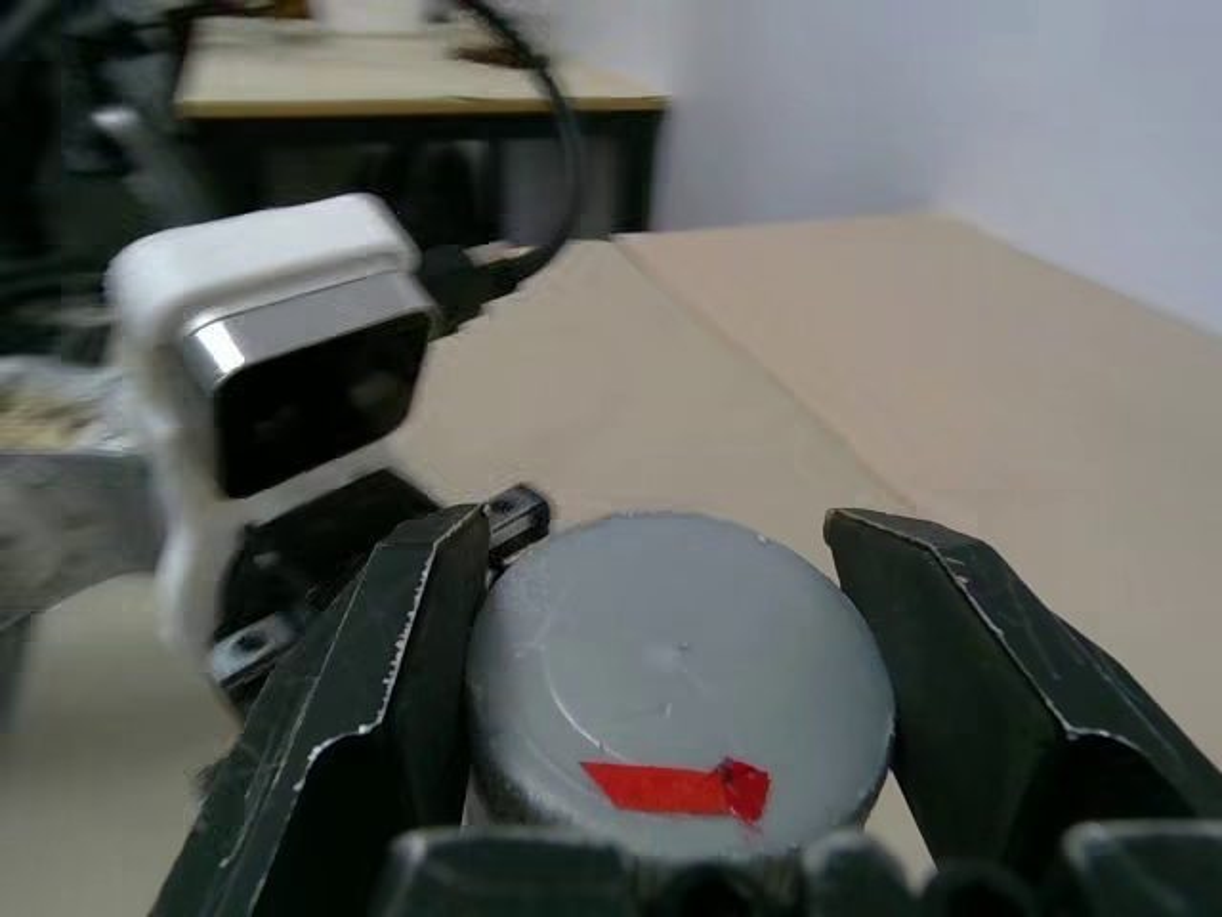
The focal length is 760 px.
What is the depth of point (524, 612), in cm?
8.4
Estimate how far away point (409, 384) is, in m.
0.143
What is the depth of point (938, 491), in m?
0.400
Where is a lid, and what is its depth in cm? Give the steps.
Pixel: (671, 650)
Opposite edges: (466, 685), (890, 685)
Size in pixels = 890 − 466 = 424 px
Physical size ≈ 4.4 cm
Depth = focal length × physical size / size in pixels = 760 × 4.4 / 424 = 7.9 cm
